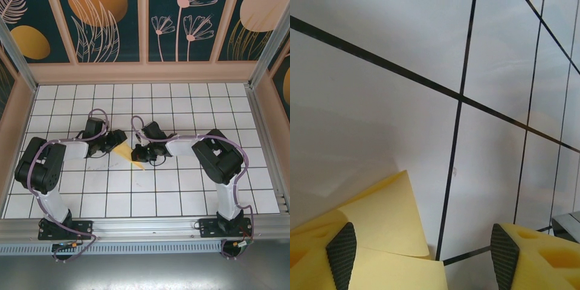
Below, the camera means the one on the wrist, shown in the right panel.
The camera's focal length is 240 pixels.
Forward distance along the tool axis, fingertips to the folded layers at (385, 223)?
0.013 m
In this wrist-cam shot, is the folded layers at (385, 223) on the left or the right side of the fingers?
left
